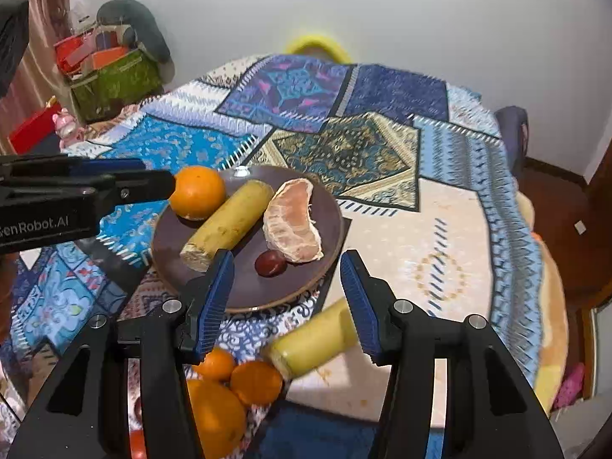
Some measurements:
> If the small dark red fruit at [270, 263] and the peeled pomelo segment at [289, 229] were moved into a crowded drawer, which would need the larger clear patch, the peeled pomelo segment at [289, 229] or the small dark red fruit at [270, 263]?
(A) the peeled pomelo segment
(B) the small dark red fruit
(A) the peeled pomelo segment
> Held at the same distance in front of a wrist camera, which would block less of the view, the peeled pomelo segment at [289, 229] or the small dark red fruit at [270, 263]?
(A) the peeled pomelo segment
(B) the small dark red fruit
(B) the small dark red fruit
